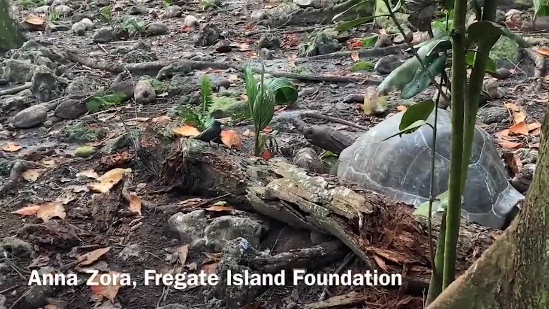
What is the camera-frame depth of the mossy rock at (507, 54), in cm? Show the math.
Opposite edges: (489, 53), (521, 53)
Actual size across the line of sight ≈ 26.6 cm
Size in pixels = 521 − 489 = 32 px
Focal length ≈ 590 px
Distance from the camera = focal length × actual size / size in pixels = 590 × 26.6 / 32 = 490.4 cm
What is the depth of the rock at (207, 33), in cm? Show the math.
Opposite edges: (197, 35), (220, 35)
Actual size across the line of sight ≈ 25.1 cm
Size in pixels = 220 − 197 = 23 px
Distance from the camera = focal length × actual size / size in pixels = 590 × 25.1 / 23 = 643.9 cm
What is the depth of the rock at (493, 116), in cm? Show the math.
Opposite edges: (476, 116), (508, 113)
Actual size across the line of sight ≈ 21.5 cm
Size in pixels = √((508 − 476)² + (116 − 113)²) = 32 px
Distance from the camera = focal length × actual size / size in pixels = 590 × 21.5 / 32 = 396.4 cm
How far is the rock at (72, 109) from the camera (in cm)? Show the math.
Opposite edges: (54, 110), (87, 110)
Actual size across the line of sight ≈ 25.2 cm
Size in pixels = 87 − 54 = 33 px
Distance from the camera = focal length × actual size / size in pixels = 590 × 25.2 / 33 = 450.5 cm
